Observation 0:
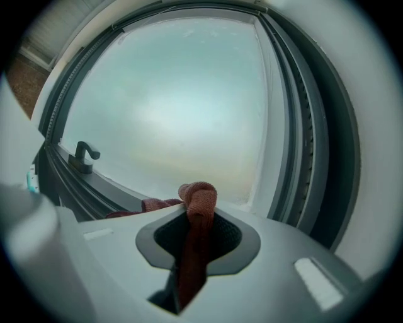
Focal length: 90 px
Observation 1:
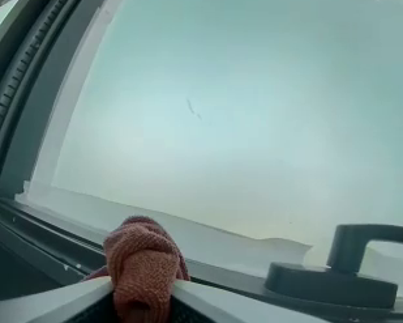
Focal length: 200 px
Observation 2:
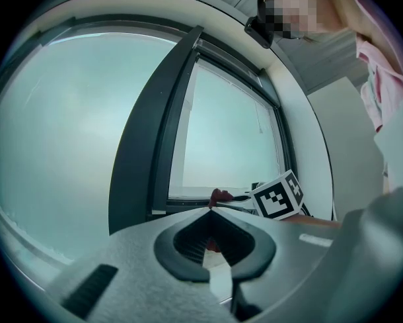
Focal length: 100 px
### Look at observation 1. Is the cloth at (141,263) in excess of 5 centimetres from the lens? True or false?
True

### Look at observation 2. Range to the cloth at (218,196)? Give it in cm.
25.6

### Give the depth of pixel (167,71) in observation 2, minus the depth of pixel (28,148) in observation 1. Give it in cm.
3.8

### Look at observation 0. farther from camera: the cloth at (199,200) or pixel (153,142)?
pixel (153,142)

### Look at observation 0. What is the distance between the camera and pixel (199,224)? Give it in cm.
7.6

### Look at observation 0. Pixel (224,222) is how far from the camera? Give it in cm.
6.9

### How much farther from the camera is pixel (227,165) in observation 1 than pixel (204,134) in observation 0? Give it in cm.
5.3

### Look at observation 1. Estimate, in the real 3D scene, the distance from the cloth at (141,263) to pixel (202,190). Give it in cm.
11.9

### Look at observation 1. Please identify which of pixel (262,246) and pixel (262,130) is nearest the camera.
pixel (262,246)

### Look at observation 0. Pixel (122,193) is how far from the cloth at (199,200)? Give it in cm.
13.5

